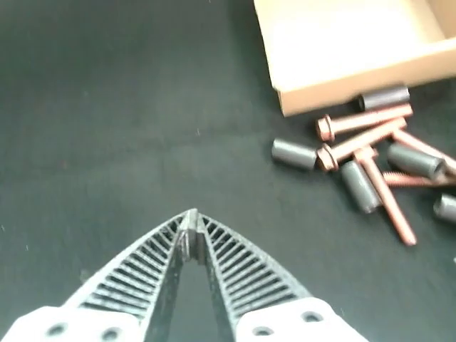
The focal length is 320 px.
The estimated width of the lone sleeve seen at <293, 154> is 1.8 centimeters.
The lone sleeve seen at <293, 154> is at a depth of 24.8 centimeters.
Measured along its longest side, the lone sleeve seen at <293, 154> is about 3.5 centimeters.
